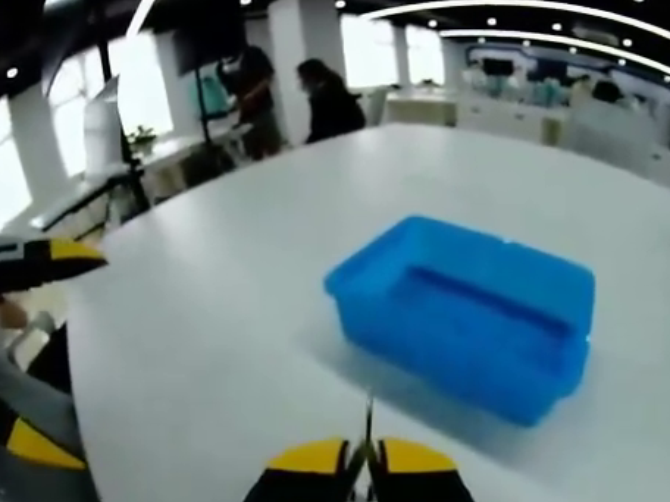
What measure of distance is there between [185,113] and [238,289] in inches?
175.48

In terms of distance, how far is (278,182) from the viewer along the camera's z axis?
611mm

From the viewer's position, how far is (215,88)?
1514 mm

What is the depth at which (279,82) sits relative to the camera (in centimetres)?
370.9

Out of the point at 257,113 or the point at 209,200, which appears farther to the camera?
the point at 257,113

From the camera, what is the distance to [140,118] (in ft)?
10.89

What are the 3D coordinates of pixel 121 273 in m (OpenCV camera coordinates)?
(-0.327, 0.025, 0.393)

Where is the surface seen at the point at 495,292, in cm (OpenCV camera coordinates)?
(13.7, 3.3, 23.8)

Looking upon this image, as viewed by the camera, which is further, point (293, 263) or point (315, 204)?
point (315, 204)

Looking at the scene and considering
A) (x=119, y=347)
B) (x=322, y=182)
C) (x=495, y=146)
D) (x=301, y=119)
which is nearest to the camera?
(x=119, y=347)

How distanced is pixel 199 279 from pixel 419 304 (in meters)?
0.25

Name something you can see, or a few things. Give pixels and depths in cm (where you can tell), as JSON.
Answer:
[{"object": "thin tweezers", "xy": [366, 426]}, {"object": "container", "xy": [466, 310], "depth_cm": 23.4}]

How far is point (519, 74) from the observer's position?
12.695 ft

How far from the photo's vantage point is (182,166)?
93.69 inches

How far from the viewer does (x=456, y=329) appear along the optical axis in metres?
0.22

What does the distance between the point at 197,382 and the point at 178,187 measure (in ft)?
8.85

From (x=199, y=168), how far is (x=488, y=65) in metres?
4.65

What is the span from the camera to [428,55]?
505.3cm
